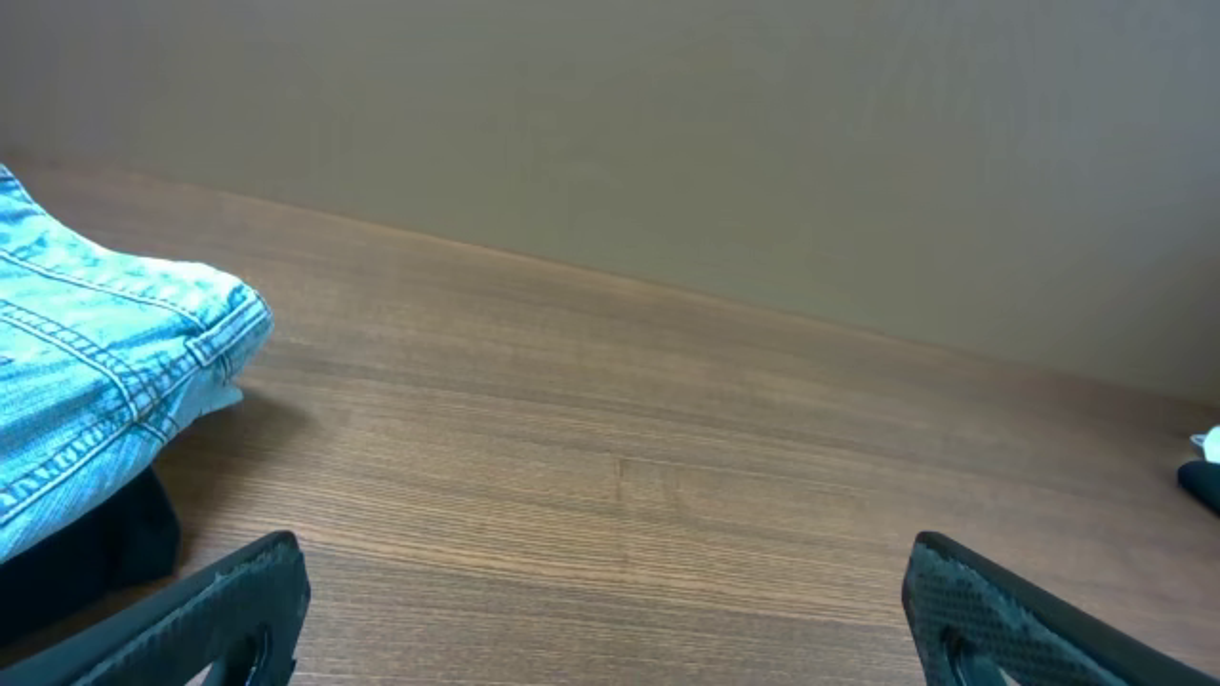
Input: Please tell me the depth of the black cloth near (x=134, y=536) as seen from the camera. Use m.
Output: 0.236 m
